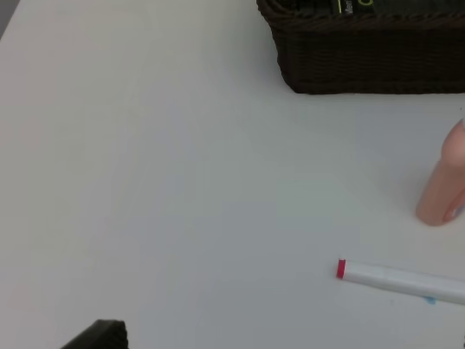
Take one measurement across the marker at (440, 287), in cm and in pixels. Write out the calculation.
True span ≈ 1.8 cm
Endpoints: (438, 300), (442, 277)
Apparent span = √((442 − 438)² + (300 − 277)²) = 23 px
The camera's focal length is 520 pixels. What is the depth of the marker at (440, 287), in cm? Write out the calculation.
Depth = focal length × true span ÷ apparent span = 520 × 1.8 ÷ 23 = 40.7 cm
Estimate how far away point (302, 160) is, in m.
0.48
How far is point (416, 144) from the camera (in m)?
0.50
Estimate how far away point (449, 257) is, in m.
0.43
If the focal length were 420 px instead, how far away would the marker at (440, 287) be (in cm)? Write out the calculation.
Depth = focal length × true span ÷ apparent span = 420 × 1.8 ÷ 23 = 32.9 cm
